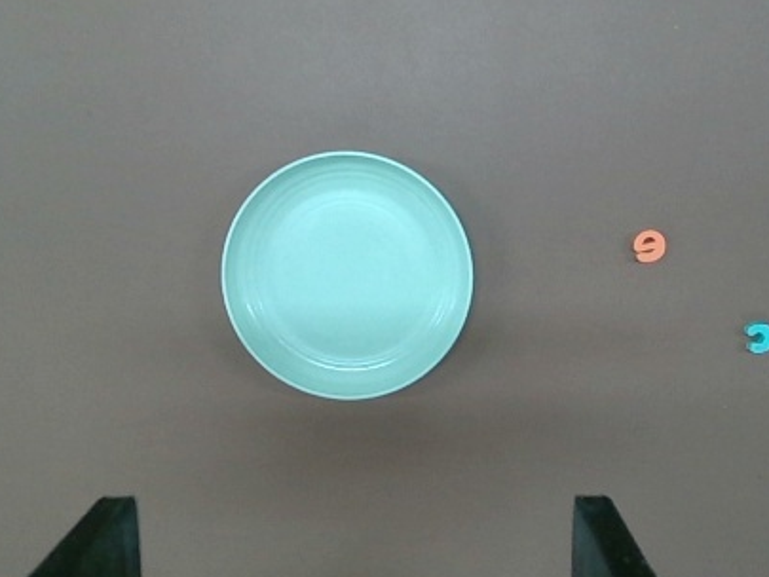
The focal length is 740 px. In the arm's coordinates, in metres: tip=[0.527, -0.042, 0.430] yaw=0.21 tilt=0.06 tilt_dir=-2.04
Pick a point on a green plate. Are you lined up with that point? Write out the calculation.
Green plate: pixel (346, 259)
Where the gripper would land: (413, 238)
Gap right in the image ≈ -0.055 m
Gap up in the image ≈ -0.017 m
Image right, in the arm's axes = (cos(yaw), sin(yaw)) = (cos(0.21), sin(0.21)) = (0.978, 0.208)
Image up, in the arm's axes = (-sin(yaw), cos(yaw)) = (-0.208, 0.978)
Move = gap right × image right + gap up × image up = -0.055 × (0.978, 0.208) + (-0.017) × (-0.208, 0.978) = (-0.050, -0.028) m
New position = tip + move = (0.527, -0.042) + (-0.050, -0.028) = (0.477, -0.070) m
Distance to move = √((-0.050)² + (-0.028)²) = 0.057 m
Lined up (within 0.02 m)? 0.057 ≥ 0.02, so no
